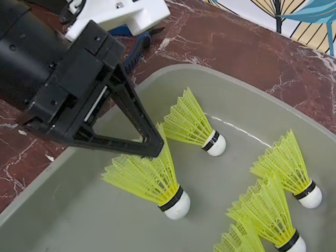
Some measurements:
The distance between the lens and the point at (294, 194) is 33.2 centimeters.
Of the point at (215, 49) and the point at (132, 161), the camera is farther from the point at (215, 49).
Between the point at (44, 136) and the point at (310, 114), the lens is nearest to the point at (44, 136).
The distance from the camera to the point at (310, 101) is 44.9 centimeters.
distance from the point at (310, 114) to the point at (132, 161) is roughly 29.4 centimeters
